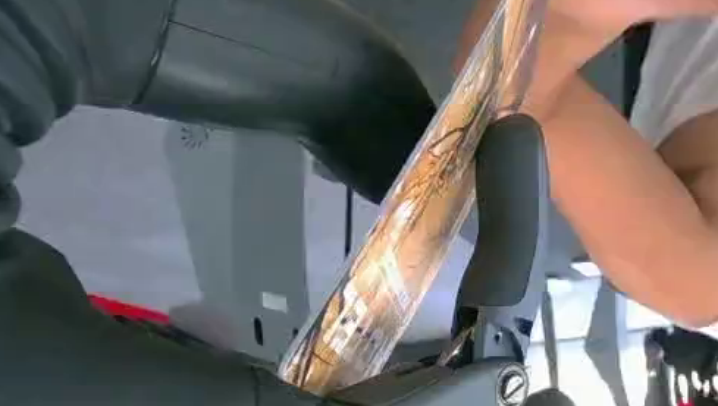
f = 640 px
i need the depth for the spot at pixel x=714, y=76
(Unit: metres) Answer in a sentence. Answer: The range from the camera to the spot at pixel x=714, y=76 is 0.62 metres.
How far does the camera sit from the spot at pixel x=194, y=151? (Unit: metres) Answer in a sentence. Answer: From the lens, the spot at pixel x=194, y=151 is about 1.26 metres away.
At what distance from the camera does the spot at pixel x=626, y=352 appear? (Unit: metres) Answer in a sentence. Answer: In this image, the depth of the spot at pixel x=626, y=352 is roughly 2.83 metres.
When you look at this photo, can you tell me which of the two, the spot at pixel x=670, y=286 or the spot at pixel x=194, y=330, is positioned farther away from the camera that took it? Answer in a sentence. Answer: Seen from the camera, of the spot at pixel x=670, y=286 and the spot at pixel x=194, y=330 the further one is the spot at pixel x=194, y=330.
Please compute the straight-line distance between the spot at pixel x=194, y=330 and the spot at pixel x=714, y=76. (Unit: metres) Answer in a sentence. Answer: The vector from the spot at pixel x=194, y=330 to the spot at pixel x=714, y=76 has a length of 0.87 metres.
